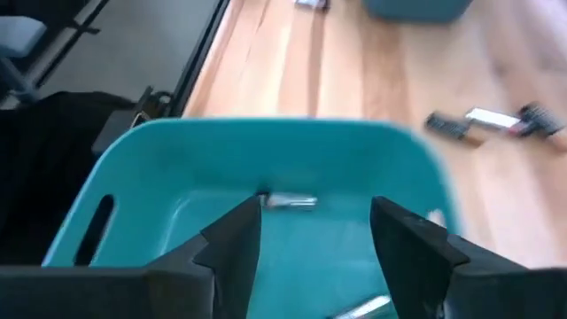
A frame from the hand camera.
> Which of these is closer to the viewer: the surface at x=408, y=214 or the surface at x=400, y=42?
the surface at x=408, y=214
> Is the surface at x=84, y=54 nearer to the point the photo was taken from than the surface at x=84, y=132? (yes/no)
no
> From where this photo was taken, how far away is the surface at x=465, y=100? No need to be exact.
roughly 11 inches
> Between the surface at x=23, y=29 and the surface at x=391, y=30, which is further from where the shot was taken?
the surface at x=23, y=29
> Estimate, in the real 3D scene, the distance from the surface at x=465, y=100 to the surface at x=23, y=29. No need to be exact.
roughly 27 inches
